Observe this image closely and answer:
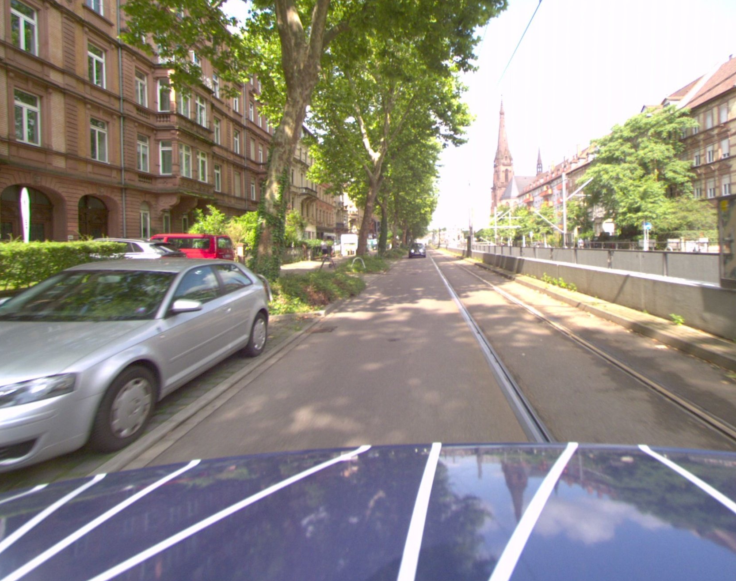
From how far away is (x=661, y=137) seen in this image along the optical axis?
40048 millimetres

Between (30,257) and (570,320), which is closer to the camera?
(570,320)

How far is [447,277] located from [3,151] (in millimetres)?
18064

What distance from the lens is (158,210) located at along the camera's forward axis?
25757 millimetres

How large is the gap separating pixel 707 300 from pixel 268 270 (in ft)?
28.1

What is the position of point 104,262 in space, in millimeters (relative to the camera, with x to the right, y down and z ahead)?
(-7596, -929, 13507)

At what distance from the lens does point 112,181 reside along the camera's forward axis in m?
22.6

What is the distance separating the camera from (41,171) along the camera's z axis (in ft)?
61.2

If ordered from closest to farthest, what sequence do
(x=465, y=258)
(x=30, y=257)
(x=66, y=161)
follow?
(x=30, y=257) < (x=66, y=161) < (x=465, y=258)

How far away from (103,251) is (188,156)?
52.1ft

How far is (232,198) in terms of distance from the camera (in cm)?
3524

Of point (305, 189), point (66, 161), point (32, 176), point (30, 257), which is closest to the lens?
point (30, 257)

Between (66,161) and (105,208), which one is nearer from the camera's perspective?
(66,161)

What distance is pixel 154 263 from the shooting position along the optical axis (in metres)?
15.2

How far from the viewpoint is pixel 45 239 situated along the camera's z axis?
66.3ft

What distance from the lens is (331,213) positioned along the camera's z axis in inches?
2771

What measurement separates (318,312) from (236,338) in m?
4.45

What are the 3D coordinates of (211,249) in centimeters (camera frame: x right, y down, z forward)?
(-714, -207, 2052)

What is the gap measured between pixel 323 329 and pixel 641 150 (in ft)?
153

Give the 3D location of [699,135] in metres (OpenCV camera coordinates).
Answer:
(36.27, -16.71, 36.91)

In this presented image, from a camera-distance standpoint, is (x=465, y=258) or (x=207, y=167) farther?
(x=465, y=258)

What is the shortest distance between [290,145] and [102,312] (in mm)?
5616

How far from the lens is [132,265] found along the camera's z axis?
15128 mm
